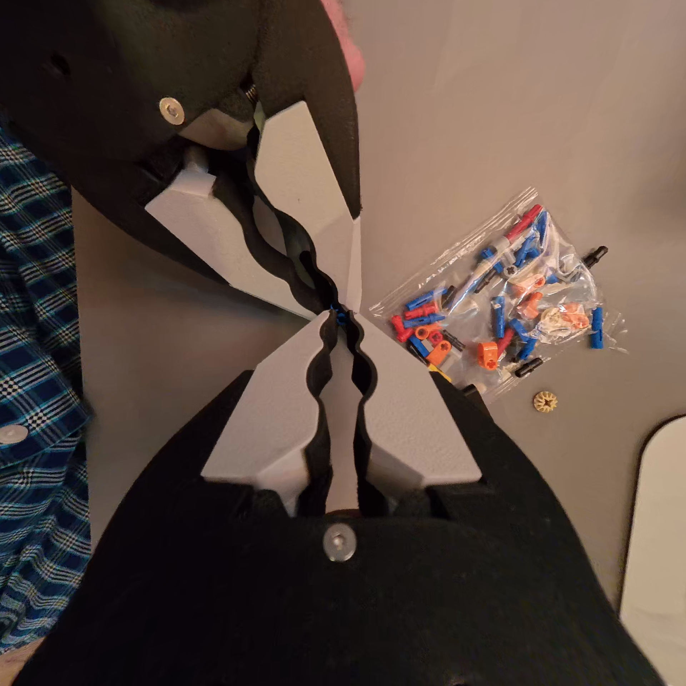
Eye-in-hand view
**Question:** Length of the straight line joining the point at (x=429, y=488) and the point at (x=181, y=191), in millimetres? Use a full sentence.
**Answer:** A straight line from the point at (x=429, y=488) to the point at (x=181, y=191) would be 114 mm long.

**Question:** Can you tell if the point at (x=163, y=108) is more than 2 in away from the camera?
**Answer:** Yep.

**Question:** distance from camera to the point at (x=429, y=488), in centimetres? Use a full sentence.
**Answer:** The point at (x=429, y=488) lies at roughly 6.2 cm from the camera.

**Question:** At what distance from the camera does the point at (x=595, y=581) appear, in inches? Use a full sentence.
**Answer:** From the viewpoint of this photo, the point at (x=595, y=581) is 1.9 in away.

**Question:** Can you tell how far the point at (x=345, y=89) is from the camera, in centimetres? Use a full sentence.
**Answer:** From where the picture was taken, the point at (x=345, y=89) is about 8.0 cm away.

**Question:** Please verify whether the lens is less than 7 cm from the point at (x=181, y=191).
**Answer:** Nope.

